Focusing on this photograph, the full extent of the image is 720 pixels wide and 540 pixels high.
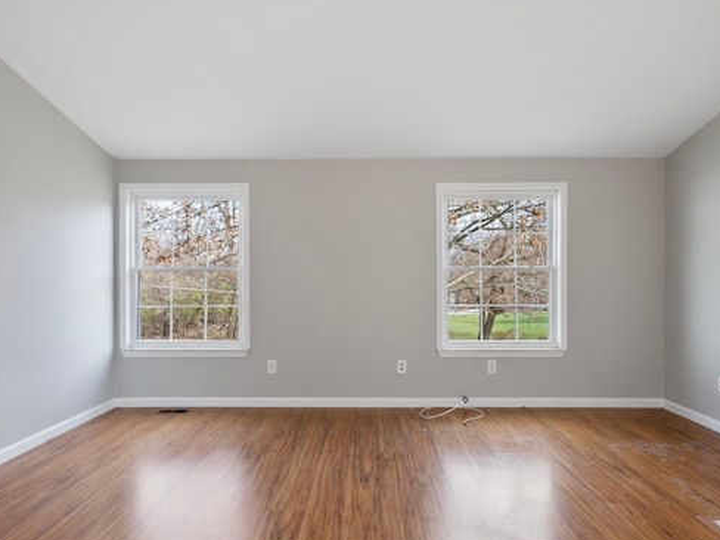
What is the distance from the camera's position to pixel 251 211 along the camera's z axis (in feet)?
13.4

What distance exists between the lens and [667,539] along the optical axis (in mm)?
1837

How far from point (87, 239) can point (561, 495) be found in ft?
12.9

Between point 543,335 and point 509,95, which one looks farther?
point 543,335

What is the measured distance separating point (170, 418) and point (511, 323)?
10.3 ft

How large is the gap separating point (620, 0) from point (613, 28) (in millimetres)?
190

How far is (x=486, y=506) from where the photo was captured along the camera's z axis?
2.14 metres

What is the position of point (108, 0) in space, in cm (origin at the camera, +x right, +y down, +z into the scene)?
(-138, -148, 251)

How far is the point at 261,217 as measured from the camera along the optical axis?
13.4 feet

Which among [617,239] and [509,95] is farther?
[617,239]

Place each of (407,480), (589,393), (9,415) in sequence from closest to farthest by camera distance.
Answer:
1. (407,480)
2. (9,415)
3. (589,393)

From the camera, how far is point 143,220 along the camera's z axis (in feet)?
13.8

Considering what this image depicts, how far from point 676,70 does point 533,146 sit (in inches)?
44.6

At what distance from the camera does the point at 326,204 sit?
4.07m

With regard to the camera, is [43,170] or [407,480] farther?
[43,170]

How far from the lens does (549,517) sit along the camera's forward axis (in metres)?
2.04

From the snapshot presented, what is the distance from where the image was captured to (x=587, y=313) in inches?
155

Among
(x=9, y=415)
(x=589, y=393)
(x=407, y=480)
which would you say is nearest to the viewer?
(x=407, y=480)

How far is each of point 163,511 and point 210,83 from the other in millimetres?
2673

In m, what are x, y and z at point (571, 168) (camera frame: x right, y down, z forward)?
(1.95, -0.92, 4.01)

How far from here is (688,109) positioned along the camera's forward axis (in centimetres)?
331

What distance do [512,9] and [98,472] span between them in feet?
12.0

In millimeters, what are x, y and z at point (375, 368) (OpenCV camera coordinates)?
(146, 906, 3990)
